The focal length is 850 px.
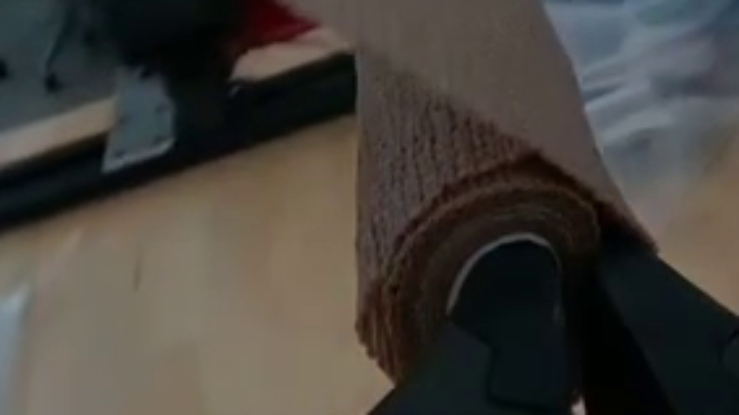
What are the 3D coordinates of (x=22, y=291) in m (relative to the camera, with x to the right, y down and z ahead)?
(-0.221, 0.052, 0.596)

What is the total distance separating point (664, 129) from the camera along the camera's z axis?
438 mm

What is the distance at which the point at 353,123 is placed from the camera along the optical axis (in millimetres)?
650

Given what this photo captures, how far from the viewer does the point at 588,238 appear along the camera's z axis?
9.5cm

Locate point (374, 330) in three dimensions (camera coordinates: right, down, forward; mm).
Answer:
(1, 14, 100)

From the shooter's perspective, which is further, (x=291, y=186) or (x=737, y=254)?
(x=291, y=186)

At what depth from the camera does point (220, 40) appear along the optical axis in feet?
2.106

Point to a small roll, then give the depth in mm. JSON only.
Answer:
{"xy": [450, 197], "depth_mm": 96}

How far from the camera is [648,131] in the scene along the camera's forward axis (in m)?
0.439

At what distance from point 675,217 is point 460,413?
429 mm

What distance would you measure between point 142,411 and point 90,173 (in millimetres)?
256

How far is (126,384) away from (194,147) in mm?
221

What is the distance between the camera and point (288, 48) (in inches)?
29.74

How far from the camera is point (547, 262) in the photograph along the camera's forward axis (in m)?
0.090

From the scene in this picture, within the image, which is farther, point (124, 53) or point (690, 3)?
point (124, 53)

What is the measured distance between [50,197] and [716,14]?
0.486 metres

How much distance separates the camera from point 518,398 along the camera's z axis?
0.063m

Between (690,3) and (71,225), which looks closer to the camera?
(690,3)
